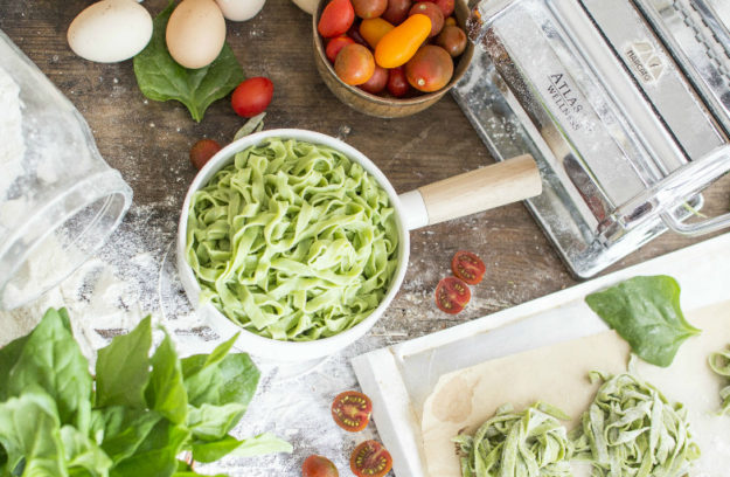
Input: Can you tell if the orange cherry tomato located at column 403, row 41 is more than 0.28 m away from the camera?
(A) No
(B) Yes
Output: B
